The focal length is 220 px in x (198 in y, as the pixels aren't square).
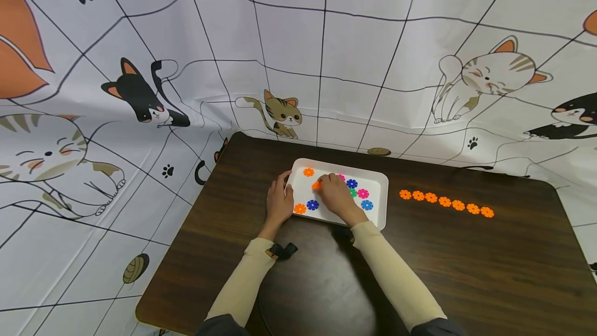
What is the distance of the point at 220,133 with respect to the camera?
67.9 cm

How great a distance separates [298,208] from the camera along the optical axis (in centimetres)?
61.0

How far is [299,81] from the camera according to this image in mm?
464

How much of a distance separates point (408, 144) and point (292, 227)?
376mm

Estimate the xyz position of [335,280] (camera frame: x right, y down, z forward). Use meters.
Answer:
(0.079, 0.290, 0.520)

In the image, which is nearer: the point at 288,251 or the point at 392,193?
the point at 288,251

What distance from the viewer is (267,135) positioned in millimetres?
684

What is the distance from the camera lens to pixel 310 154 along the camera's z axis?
71.7 centimetres

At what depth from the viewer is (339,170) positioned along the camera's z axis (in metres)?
0.643

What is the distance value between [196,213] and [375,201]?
1.611ft

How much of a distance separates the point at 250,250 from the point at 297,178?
26.2 centimetres

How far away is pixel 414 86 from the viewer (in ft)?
1.364

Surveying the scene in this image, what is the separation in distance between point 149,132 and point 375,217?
56.1 cm

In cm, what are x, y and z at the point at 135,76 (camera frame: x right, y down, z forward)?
(-27.3, -16.6, 36.9)

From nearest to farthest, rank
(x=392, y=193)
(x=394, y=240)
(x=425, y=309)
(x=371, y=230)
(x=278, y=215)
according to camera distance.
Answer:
1. (x=425, y=309)
2. (x=371, y=230)
3. (x=278, y=215)
4. (x=394, y=240)
5. (x=392, y=193)

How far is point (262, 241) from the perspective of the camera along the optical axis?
0.487 m

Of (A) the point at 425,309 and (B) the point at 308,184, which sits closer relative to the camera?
(A) the point at 425,309

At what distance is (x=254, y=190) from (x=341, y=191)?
24.9 centimetres

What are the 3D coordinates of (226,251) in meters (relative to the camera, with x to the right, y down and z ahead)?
(-0.182, 0.224, 0.543)

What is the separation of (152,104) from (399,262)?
54.1 cm

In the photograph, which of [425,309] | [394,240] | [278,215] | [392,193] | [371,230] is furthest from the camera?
[392,193]

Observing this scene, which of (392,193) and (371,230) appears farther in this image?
(392,193)

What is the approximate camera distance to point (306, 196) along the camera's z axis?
633 millimetres
